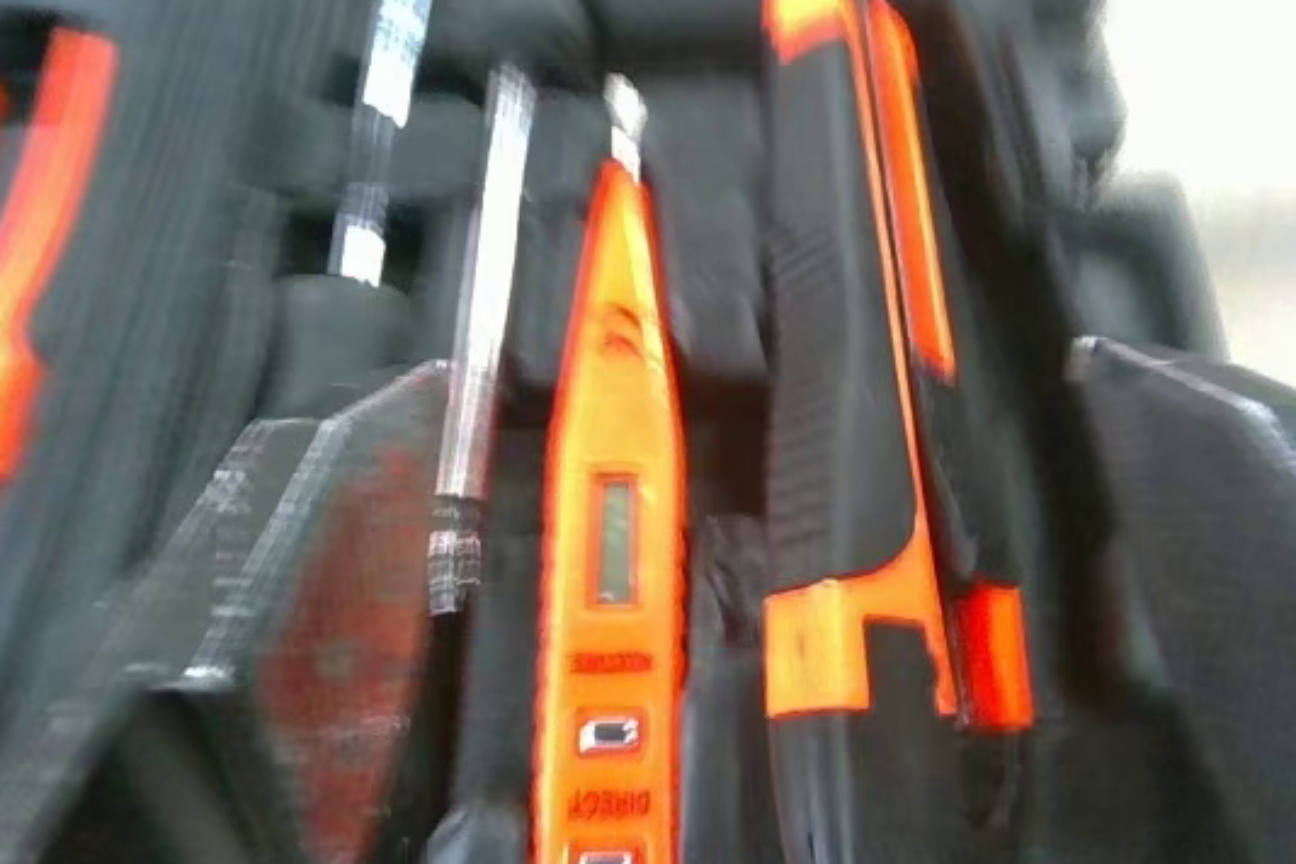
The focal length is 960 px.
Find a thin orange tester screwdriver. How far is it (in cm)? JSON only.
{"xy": [603, 799], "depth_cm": 10.7}
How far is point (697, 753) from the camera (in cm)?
10.8
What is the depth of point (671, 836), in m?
0.105
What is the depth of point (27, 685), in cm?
11.1
